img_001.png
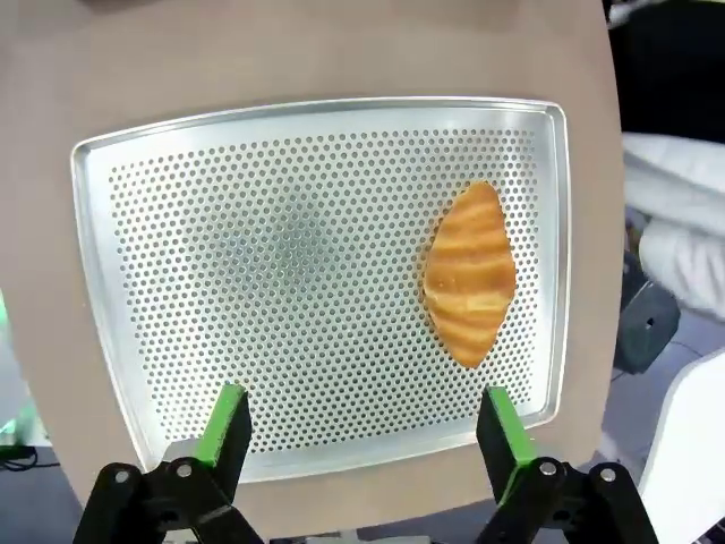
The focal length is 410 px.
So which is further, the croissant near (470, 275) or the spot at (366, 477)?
Farther: the spot at (366, 477)
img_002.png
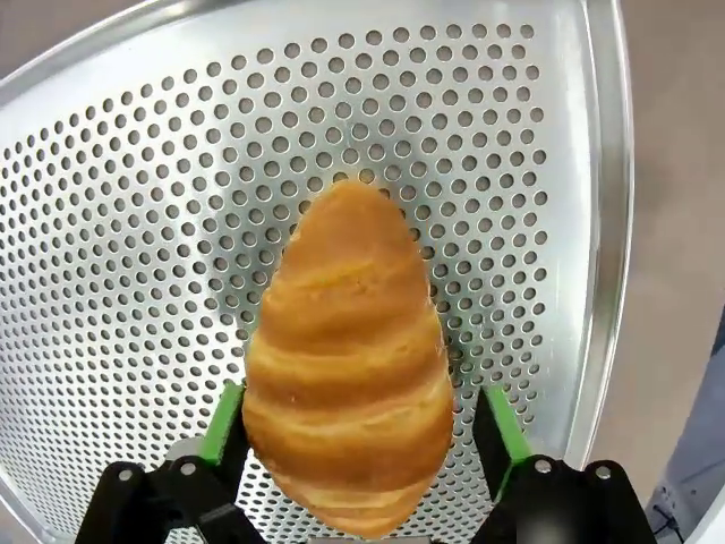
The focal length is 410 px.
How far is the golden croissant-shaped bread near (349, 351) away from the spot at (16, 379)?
Around 0.189 m.
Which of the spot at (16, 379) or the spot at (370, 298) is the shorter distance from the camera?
The spot at (370, 298) is closest.
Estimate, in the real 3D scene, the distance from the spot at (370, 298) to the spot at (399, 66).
roughly 0.069 m
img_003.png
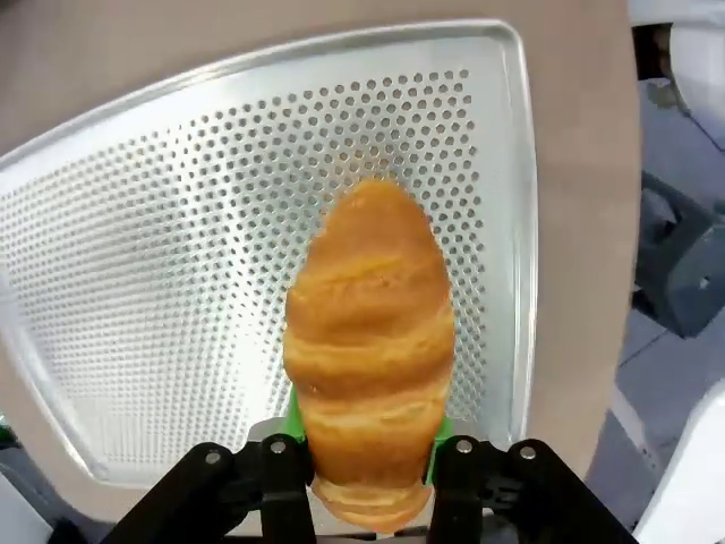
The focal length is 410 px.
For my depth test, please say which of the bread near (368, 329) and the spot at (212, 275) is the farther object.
The spot at (212, 275).
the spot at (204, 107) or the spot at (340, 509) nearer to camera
The spot at (340, 509) is closer.
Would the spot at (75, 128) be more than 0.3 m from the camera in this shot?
no
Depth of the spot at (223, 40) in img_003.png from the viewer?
It's 0.182 m away.
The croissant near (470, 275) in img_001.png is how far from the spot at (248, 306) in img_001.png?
0.169 m
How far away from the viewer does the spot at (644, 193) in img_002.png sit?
Roughly 0.126 m from the viewpoint.
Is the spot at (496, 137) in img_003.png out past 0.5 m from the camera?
no
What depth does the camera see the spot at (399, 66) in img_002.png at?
Roughly 0.110 m.
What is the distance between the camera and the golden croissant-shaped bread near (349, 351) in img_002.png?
Estimated at 0.103 m.
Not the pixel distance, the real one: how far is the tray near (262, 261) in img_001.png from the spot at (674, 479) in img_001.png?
The distance is about 0.729 m.
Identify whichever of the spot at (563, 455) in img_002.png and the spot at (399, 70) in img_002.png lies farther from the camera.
The farther one is the spot at (563, 455) in img_002.png.
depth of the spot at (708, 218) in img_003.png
0.722 m.
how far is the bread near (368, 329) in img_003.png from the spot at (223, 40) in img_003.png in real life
Estimated: 0.178 m.
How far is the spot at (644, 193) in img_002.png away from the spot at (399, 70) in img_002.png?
Close to 0.101 m.
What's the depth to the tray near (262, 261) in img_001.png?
The tray near (262, 261) in img_001.png sits about 0.302 m away.
